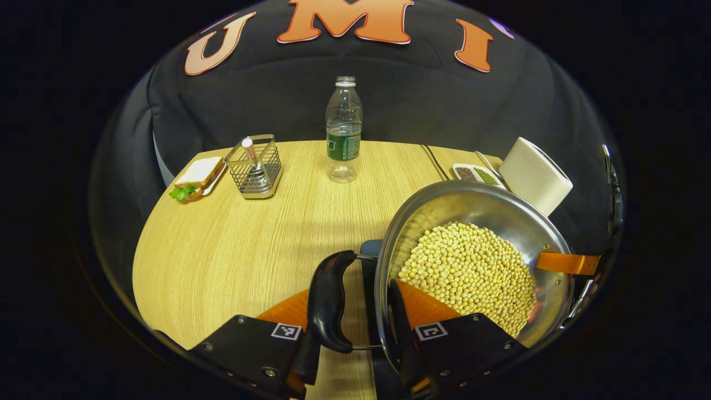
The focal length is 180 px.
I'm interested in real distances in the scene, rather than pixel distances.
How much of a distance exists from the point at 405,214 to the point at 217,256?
0.892ft

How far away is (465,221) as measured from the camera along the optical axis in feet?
0.65

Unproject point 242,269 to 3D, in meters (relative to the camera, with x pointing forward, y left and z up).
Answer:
(0.195, 0.157, -0.104)

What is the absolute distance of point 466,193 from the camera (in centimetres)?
17.0

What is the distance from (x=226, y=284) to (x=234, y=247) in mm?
68

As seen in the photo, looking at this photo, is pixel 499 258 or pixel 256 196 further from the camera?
pixel 256 196

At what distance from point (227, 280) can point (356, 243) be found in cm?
19.9

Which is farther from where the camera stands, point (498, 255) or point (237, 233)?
point (237, 233)

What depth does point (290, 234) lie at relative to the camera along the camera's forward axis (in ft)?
0.80

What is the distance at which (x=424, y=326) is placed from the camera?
6.3 centimetres

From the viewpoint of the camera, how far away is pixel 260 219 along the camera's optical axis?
0.853ft

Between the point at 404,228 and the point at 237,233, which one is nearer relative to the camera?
the point at 404,228

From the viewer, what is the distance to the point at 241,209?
272 millimetres

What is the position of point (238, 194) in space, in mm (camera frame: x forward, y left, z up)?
(299, 234, 21)

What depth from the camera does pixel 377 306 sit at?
9.1 centimetres

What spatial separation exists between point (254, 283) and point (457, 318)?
0.748ft

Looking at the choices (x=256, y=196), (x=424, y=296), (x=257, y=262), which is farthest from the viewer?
(x=256, y=196)

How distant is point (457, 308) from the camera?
0.13 meters

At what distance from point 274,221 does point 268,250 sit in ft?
0.18

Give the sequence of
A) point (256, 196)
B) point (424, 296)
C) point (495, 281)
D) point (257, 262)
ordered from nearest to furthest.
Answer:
point (424, 296) → point (495, 281) → point (257, 262) → point (256, 196)

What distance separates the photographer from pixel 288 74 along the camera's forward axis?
0.31 metres

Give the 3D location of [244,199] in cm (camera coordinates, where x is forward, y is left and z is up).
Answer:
(29.1, 21.0, 0.9)

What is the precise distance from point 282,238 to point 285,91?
0.42m
